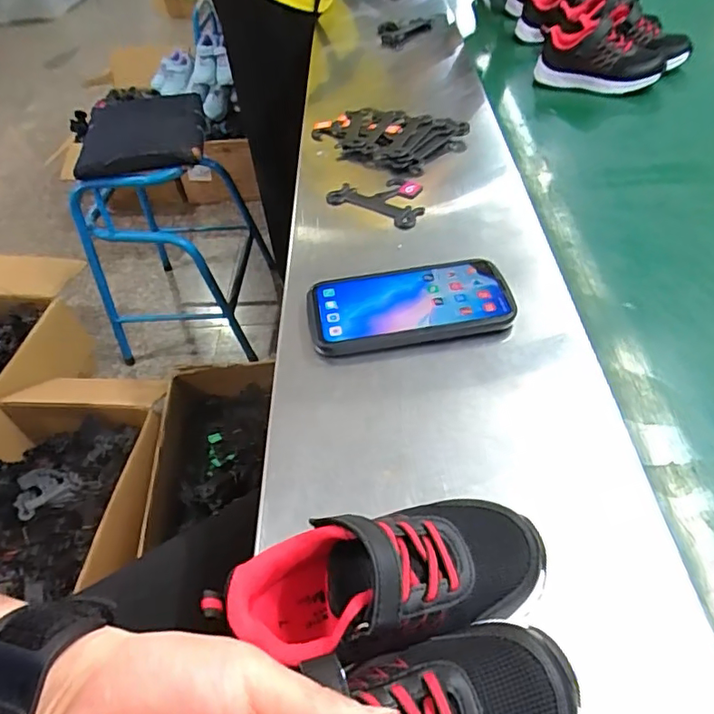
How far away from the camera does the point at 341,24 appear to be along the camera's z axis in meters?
1.01

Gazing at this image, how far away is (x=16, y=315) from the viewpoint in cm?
118.7

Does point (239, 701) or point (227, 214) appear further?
point (227, 214)

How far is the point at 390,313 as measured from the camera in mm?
436

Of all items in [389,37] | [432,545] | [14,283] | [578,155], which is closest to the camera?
[432,545]

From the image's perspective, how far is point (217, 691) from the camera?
0.18 metres

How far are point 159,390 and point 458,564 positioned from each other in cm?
92.3

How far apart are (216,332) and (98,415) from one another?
1.410 ft

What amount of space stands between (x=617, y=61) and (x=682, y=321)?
439mm

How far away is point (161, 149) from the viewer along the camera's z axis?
101.1 cm

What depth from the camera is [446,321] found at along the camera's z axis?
430 mm

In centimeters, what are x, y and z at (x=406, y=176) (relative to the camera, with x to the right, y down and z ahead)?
(5.4, -19.7, 59.4)

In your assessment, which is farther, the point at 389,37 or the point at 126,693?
the point at 389,37

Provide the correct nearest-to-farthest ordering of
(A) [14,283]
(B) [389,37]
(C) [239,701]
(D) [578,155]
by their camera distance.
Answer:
(C) [239,701]
(D) [578,155]
(B) [389,37]
(A) [14,283]

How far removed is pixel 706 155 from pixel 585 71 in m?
0.20

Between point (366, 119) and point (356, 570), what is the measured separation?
0.57 metres

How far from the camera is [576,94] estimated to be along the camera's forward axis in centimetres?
75.1

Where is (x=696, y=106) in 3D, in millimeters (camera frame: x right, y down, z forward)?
(438, -323, 705)

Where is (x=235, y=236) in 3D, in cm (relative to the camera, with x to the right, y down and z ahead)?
(-36.6, -36.3, 163.5)

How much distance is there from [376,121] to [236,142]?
1.10m

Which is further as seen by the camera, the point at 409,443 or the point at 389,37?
the point at 389,37

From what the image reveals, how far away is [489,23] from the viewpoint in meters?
1.05

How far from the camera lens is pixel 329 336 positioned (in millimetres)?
429
